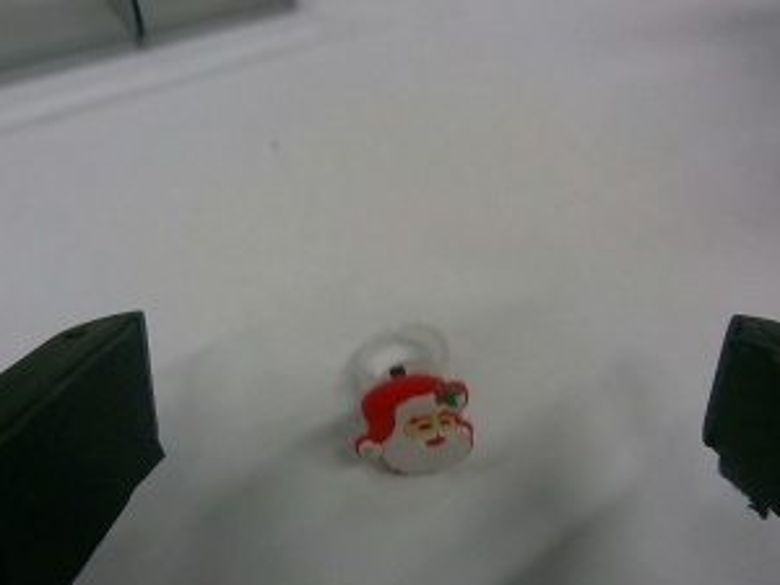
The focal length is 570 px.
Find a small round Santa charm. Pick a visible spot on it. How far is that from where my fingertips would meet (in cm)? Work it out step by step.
Where the fingertips would meet: at (425, 349), depth ≈ 11.4 cm
Small round Santa charm: at (417, 435), depth ≈ 10.8 cm
Ahead = object depth − fingertip depth = 10.8 − 11.4 = -0.6 cm
Right of the fingertips ≈ -0.2 cm
Down from the fingertips ≈ 1.6 cm
Straight-line distance = √(ahead² + right² + down²) = √((-0.6)² + (-0.2)² + 1.6²) = 1.7 cm
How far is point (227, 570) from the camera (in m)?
0.105
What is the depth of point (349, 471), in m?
0.117
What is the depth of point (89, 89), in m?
0.179
